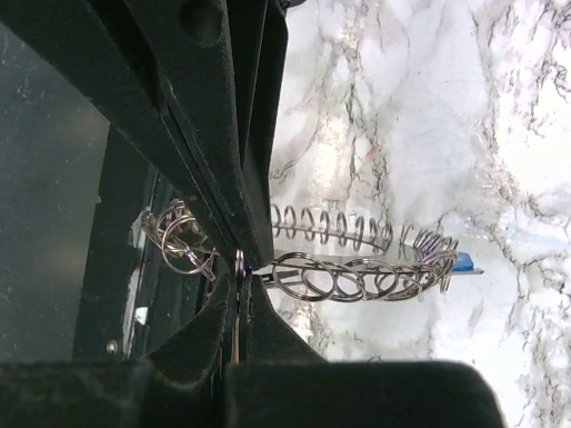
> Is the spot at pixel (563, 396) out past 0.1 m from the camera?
yes
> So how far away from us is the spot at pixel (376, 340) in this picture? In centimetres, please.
approximately 32.2 cm
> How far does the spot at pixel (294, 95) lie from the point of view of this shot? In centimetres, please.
approximately 35.5 cm
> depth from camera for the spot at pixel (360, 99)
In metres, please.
approximately 0.338 m
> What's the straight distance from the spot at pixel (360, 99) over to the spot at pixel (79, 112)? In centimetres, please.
approximately 27.4 cm
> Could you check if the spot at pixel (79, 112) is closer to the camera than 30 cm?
no
